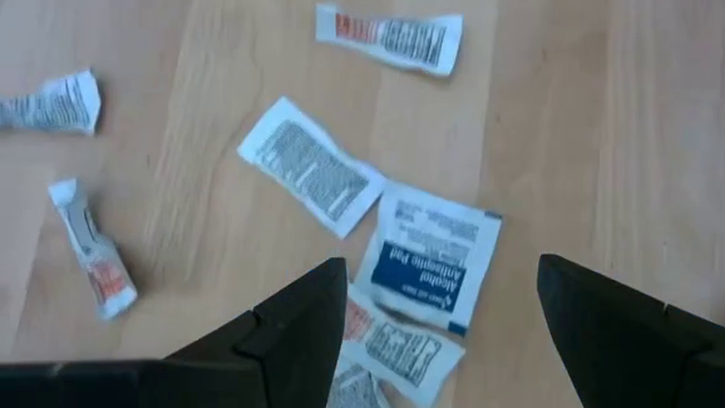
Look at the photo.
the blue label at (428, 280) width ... 1.7cm
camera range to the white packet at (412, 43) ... 17.4cm
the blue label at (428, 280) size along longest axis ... 3.4cm
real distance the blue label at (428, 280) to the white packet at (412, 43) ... 10.0cm
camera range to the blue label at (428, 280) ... 16.0cm
